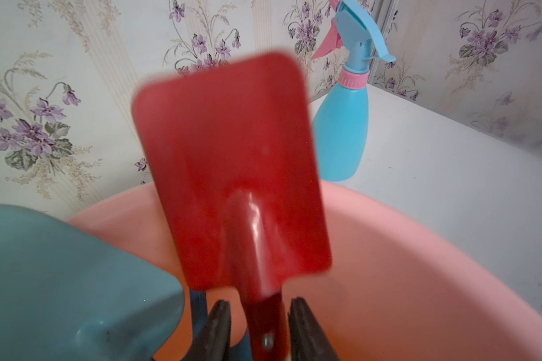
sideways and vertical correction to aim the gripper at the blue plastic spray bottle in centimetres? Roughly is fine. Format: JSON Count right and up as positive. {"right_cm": 10, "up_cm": 3}
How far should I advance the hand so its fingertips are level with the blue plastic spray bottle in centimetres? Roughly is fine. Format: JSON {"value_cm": 21}
